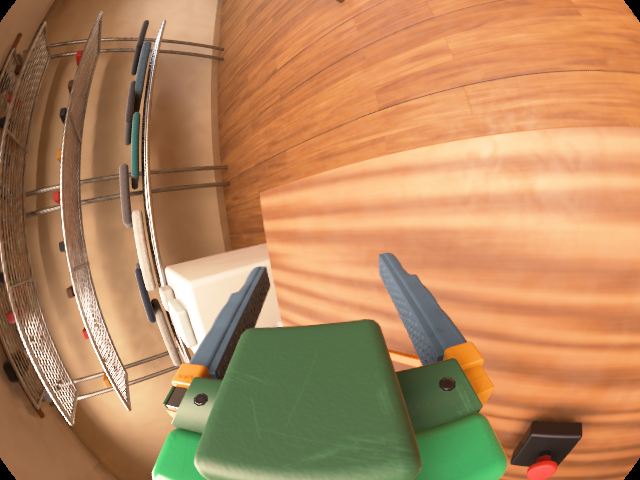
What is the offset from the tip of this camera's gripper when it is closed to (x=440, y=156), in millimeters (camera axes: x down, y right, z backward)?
(-120, 138, -69)

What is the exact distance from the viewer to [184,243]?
82.67 inches

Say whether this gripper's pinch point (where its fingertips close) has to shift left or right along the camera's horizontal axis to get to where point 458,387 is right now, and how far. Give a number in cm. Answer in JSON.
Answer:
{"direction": "right", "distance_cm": 3.3}

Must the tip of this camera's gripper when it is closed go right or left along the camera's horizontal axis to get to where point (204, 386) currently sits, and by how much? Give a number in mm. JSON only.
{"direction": "left", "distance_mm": 37}

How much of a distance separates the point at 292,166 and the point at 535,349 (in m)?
1.570

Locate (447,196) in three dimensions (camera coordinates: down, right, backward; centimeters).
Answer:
(-5.1, 14.8, -24.1)

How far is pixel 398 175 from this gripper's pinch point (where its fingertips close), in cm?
18.3

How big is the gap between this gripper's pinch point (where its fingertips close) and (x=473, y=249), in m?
0.185

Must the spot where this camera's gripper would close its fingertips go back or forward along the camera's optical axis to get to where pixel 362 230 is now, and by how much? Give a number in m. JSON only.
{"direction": "forward", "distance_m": 0.169}

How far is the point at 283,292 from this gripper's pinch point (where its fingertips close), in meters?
0.371

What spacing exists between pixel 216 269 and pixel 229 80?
222.8 centimetres

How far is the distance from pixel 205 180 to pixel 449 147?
2.515 m

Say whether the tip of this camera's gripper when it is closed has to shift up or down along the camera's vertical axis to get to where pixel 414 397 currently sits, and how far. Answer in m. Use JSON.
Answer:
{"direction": "down", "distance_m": 0.017}

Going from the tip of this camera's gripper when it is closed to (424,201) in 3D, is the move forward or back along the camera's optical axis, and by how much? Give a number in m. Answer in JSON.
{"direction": "forward", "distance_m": 0.095}

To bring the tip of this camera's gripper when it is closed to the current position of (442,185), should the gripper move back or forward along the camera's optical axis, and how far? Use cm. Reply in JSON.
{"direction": "forward", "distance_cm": 7.5}

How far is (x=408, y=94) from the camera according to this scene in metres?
0.890

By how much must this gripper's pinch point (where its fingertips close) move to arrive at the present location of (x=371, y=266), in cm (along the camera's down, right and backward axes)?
(1.7, 7.3, -16.9)

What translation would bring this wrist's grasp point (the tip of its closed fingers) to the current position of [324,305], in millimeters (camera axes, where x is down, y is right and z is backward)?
(100, 6, -258)

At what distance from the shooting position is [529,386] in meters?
0.175

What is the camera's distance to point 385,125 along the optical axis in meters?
1.015
